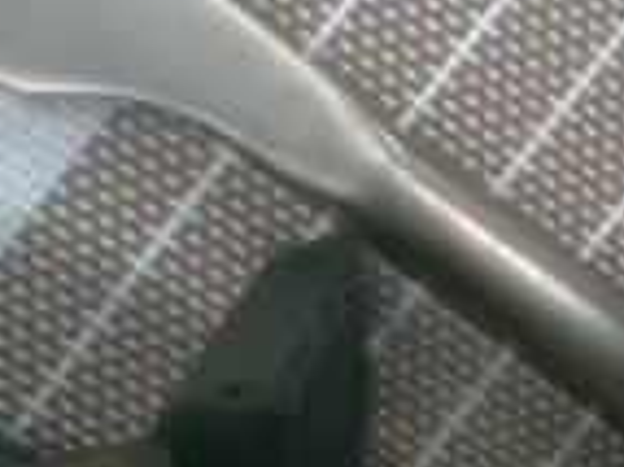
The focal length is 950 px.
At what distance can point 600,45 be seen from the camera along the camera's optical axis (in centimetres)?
10.4

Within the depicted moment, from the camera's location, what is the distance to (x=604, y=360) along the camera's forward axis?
0.103 m

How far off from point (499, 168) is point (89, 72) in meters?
0.044

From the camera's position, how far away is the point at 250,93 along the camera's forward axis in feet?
0.333

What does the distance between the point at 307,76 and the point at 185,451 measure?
0.152ft

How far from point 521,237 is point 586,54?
2.2 cm

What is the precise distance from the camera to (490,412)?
0.108m

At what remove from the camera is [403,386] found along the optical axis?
10.8 cm

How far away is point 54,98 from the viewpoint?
107 millimetres

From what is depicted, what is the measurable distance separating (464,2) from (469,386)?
4.3cm

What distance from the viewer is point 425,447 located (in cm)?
10.9

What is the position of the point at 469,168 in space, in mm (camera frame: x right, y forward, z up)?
(18, 106, 7)

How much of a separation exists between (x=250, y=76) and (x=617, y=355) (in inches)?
1.97

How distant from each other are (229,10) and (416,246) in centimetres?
3.1

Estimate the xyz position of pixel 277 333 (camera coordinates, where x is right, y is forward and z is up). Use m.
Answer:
(-0.002, 0.074, -0.008)

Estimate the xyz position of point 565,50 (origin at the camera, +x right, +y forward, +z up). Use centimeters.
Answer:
(2.9, 10.4, 2.1)

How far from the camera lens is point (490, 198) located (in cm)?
10.5

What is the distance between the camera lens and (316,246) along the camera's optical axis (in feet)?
0.342
